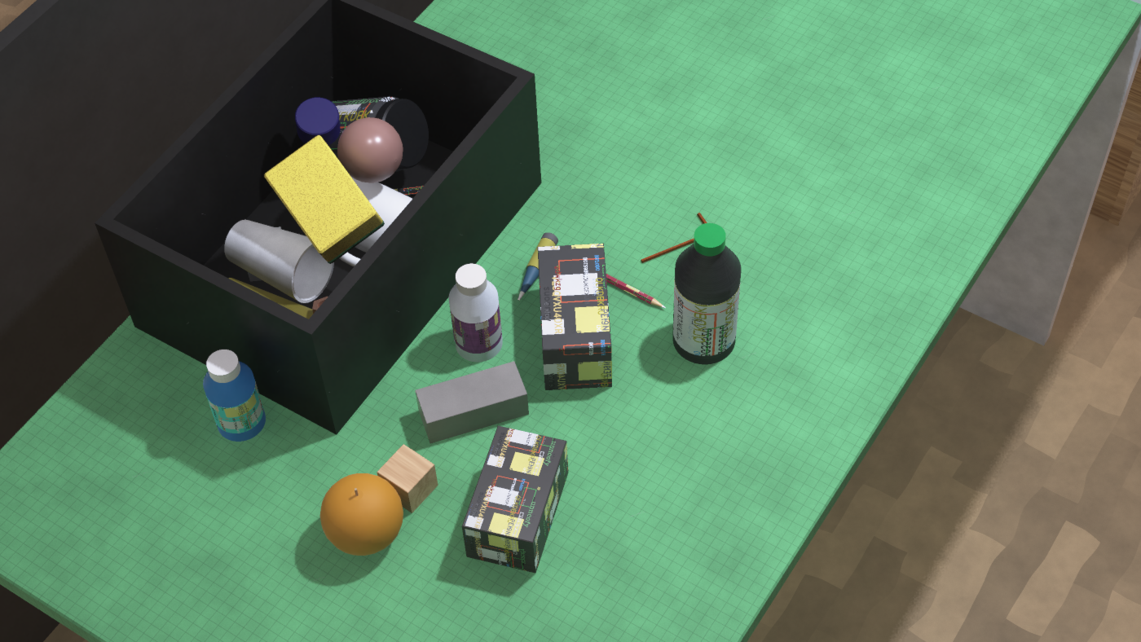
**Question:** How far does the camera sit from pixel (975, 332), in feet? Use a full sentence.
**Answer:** By my estimate, pixel (975, 332) is 8.6 feet from the camera.

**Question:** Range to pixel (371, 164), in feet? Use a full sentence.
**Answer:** Looking through the camera, pixel (371, 164) is about 5.8 feet away.

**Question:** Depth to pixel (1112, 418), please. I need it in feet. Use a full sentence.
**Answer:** Pixel (1112, 418) appears at a camera distance of 8.3 feet.

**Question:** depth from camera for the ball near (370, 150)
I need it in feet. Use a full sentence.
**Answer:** The range from the camera to the ball near (370, 150) is 5.8 feet.

